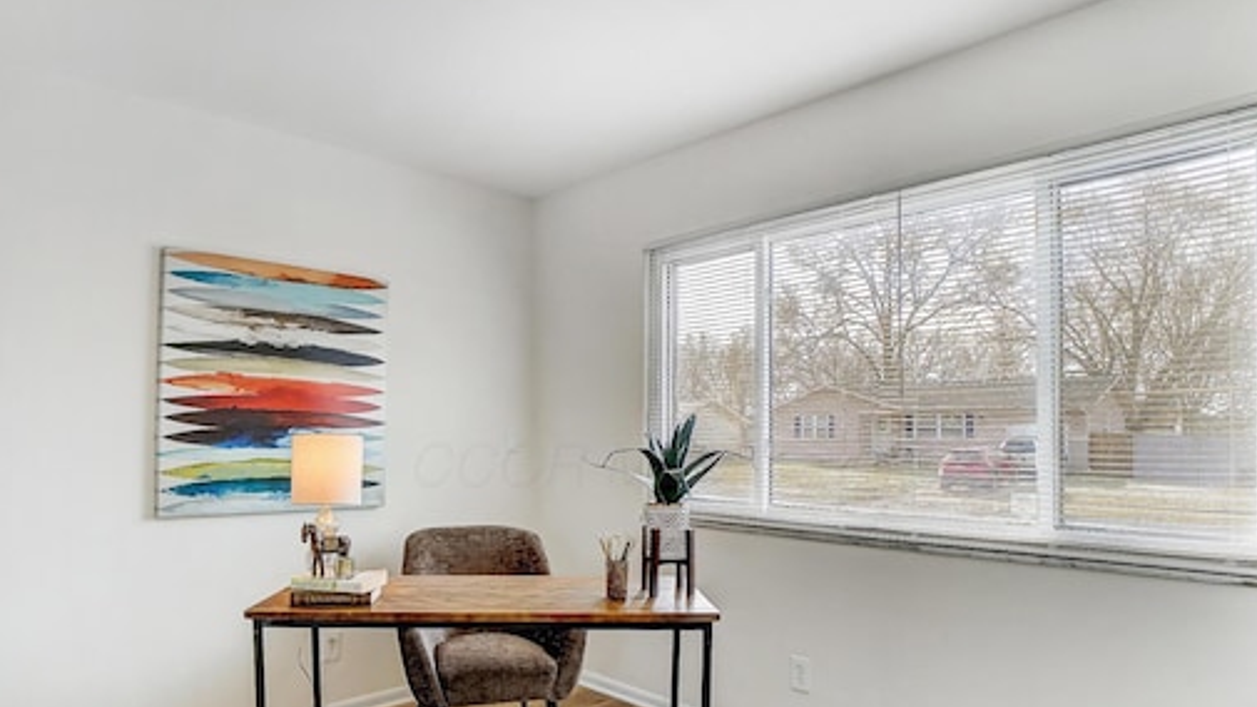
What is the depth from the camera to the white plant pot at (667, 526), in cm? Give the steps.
Edges: (667, 504), (667, 561)
Actual size across the line of sight ≈ 16.9 cm
Size in pixels = 561 - 504 = 57 px
Focal length ≈ 770 px
Distance = focal length · actual size / size in pixels = 770 · 16.9 / 57 = 228.3 cm
